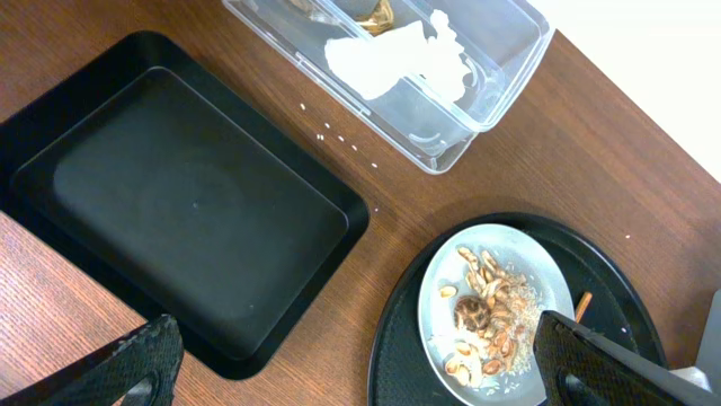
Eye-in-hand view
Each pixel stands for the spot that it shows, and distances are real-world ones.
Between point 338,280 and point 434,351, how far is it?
115 mm
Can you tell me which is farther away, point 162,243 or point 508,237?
point 508,237
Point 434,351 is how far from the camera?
351 mm
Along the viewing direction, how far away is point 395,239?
384 mm
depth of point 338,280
356 mm
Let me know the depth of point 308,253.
352 mm
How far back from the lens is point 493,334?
375 mm
